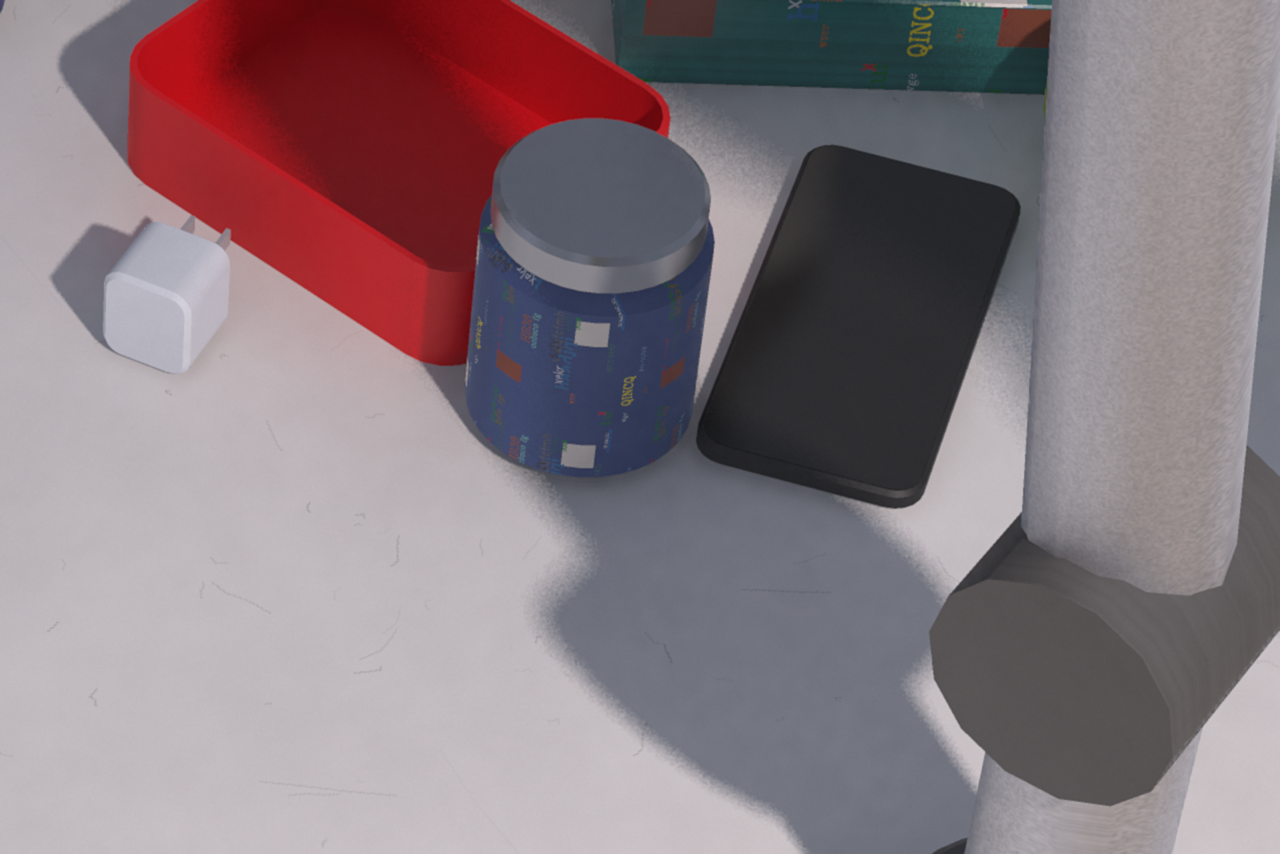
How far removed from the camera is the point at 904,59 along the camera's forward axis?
181.4 cm

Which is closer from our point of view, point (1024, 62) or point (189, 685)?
point (189, 685)

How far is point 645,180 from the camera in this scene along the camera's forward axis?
163.8cm

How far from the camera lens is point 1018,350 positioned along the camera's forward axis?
1.74 metres

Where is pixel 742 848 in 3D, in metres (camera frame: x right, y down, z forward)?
(0.030, 0.125, 1.577)

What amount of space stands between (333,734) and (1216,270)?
0.39 m

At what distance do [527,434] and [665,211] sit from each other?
0.288 ft

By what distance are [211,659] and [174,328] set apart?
4.86 inches

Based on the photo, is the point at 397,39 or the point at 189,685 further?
the point at 397,39

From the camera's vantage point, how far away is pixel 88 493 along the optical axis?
1.66m

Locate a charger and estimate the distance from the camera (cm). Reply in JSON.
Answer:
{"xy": [167, 296], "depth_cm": 167.2}

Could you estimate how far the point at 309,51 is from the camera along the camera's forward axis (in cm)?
180.8

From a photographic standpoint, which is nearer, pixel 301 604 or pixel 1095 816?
pixel 1095 816

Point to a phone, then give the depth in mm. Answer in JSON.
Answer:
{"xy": [860, 327], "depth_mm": 1728}

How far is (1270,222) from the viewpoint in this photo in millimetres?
1794

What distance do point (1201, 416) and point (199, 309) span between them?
444 mm

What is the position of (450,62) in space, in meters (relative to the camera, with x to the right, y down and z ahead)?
(-0.064, -0.124, 1.810)

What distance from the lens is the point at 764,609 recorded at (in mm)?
1646

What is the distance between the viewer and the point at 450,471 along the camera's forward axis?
167.7 centimetres
